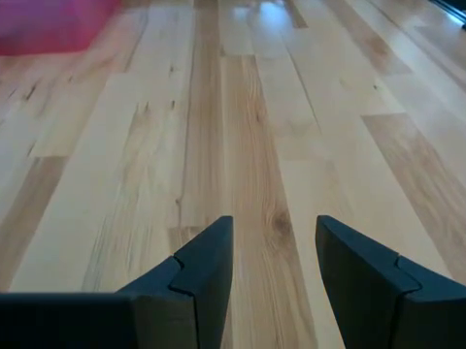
Do you need to move left to be aligned with the pink bin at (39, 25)? -> Yes.
Quick one: in the hand's frame, is the pink bin up or down from the tool line, and how far? Round it. -> Up: 10 cm.
